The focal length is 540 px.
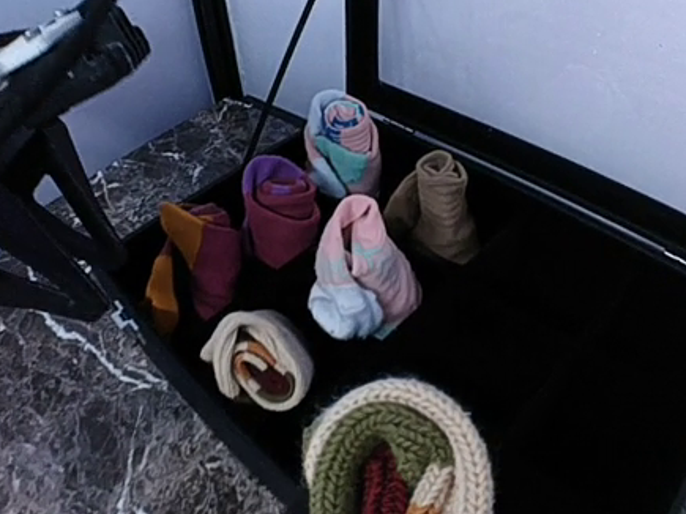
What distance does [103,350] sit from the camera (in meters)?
0.376

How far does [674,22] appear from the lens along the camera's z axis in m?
0.245

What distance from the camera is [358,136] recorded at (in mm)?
375

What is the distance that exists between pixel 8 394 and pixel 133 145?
36.0 centimetres

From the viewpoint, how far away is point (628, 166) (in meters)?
0.318

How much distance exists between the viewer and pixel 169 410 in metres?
0.338

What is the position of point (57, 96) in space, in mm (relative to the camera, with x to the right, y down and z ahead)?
(-105, -55, 172)

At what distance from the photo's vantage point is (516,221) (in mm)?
345

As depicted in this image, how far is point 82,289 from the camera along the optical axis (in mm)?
221

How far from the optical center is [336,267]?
0.275 meters

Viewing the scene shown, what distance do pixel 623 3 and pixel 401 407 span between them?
0.294m

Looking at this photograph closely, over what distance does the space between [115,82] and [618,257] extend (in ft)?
0.973

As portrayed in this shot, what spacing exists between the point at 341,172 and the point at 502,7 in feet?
0.534

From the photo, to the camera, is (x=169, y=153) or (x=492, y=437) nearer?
(x=492, y=437)

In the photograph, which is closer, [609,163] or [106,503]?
[106,503]

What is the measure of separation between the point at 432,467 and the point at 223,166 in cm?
48.7

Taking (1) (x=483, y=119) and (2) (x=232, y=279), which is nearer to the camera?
(2) (x=232, y=279)

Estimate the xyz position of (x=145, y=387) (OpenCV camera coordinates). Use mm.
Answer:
(-136, 91, 351)

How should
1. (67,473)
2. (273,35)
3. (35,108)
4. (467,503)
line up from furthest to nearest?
(273,35) → (67,473) → (35,108) → (467,503)

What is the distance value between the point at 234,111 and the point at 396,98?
0.256m

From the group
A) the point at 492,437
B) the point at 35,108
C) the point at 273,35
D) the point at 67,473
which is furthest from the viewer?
the point at 273,35

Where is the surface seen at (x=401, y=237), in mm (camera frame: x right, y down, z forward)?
(40, -14, 372)

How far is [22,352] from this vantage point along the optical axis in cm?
37.9
